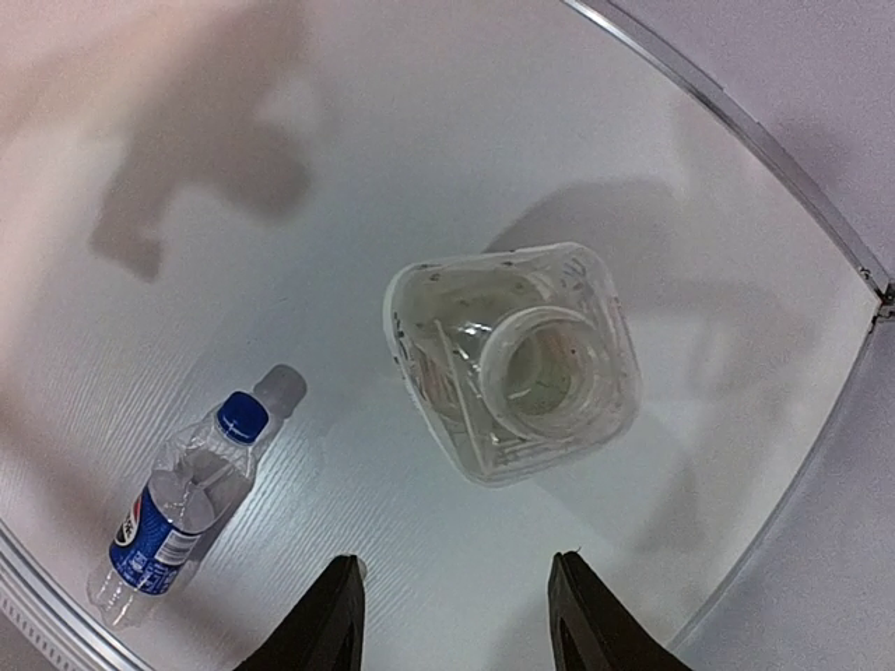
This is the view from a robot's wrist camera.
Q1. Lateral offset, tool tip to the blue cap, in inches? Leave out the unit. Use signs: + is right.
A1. -5.1

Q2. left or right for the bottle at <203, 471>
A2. left

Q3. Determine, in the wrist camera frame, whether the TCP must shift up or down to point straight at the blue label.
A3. down

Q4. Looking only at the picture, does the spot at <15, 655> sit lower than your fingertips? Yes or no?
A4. Yes

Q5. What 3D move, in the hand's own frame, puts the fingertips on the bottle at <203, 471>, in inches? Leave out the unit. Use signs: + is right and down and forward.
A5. [-7.3, 5.5, 7.2]

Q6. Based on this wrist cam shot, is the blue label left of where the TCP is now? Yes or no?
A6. Yes

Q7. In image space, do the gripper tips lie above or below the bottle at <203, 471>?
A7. Below

